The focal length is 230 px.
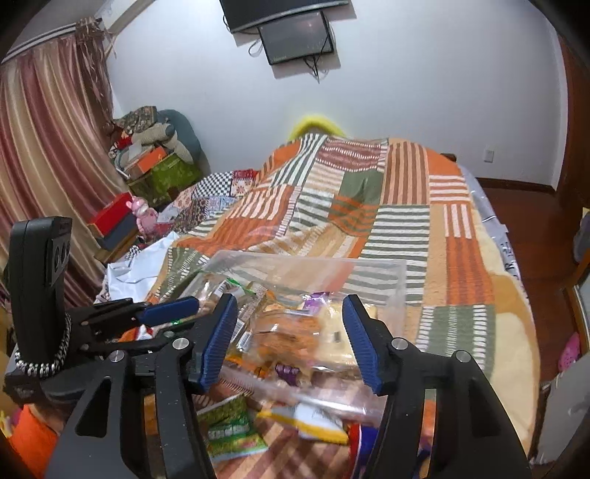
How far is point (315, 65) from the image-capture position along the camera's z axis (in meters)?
1.039

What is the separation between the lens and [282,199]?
0.530 metres

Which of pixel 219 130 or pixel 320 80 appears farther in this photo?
pixel 219 130

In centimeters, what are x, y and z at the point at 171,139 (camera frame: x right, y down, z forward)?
(-86.3, -78.0, 139.8)

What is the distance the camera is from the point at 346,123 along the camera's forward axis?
4.174 feet

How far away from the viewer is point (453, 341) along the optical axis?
180mm

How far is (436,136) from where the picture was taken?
3.692 feet

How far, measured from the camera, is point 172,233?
0.826 metres

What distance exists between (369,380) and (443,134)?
5.294ft

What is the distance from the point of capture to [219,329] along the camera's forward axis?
0.089 m

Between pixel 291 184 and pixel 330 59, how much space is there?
1.066 meters

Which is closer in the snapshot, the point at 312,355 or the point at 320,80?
the point at 312,355

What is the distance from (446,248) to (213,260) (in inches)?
14.91

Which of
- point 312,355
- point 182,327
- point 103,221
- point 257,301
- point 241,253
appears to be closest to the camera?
point 182,327

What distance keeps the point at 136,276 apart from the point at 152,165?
0.997 meters

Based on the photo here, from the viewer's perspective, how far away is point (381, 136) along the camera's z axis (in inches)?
49.78

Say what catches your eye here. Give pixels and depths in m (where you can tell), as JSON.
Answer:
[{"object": "bed", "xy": [461, 332], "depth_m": 0.184}, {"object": "dark screen", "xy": [299, 37]}]

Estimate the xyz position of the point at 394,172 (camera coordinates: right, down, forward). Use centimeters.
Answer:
(27.7, -18.9, 53.0)
